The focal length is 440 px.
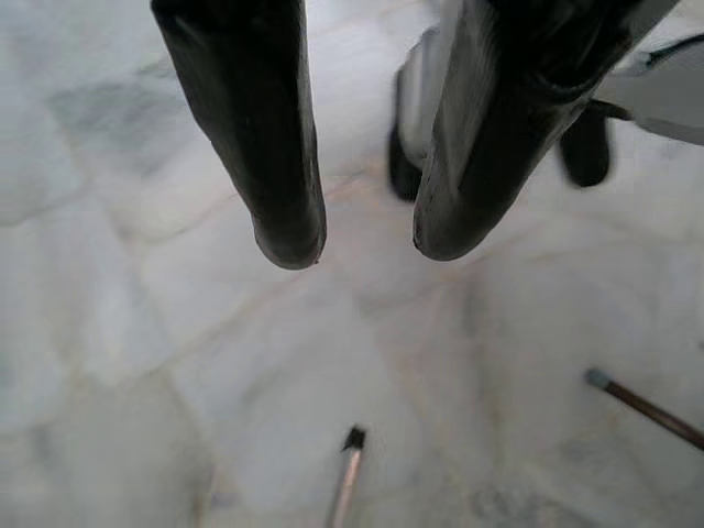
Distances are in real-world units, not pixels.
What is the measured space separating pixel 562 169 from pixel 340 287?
0.366 m

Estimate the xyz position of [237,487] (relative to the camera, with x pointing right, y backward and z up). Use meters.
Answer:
(-0.161, -0.606, -0.310)

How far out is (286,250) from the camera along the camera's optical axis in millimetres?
89

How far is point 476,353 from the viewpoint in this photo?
2.045 ft

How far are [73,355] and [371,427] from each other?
1.410ft

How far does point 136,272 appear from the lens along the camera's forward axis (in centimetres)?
59.7

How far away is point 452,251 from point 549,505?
0.694 m

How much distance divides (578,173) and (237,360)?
55.4cm

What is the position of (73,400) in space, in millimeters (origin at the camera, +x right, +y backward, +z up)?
(-390, -600, -185)

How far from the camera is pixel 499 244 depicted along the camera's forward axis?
0.627 m

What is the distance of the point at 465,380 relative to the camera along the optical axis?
0.621m

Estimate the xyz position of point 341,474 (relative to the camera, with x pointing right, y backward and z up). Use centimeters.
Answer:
(-1.3, -60.6, -29.0)

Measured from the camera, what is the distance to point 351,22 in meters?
0.596

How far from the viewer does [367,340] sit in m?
0.614

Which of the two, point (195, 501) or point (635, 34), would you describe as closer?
point (635, 34)

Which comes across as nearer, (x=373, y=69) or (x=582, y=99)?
(x=582, y=99)

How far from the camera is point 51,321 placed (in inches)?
23.43

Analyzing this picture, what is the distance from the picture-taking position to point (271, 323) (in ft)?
1.998

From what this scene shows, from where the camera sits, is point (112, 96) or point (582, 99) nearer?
point (582, 99)

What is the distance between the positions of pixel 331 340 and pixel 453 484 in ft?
0.895

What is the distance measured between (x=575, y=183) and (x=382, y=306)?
334 mm
